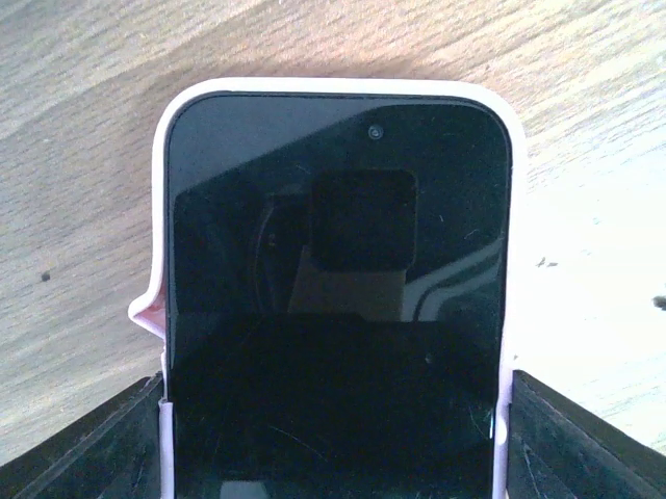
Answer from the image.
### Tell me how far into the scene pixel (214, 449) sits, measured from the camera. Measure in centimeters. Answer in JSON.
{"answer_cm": 8.5}

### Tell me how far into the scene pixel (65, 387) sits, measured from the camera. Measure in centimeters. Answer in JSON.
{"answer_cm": 11.4}

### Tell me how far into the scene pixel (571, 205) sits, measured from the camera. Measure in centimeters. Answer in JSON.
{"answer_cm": 9.7}

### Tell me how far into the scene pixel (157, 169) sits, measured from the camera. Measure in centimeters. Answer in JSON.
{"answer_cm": 8.3}

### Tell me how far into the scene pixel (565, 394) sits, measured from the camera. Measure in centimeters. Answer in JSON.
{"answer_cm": 11.3}

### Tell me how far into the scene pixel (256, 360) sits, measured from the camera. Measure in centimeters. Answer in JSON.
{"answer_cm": 8.4}

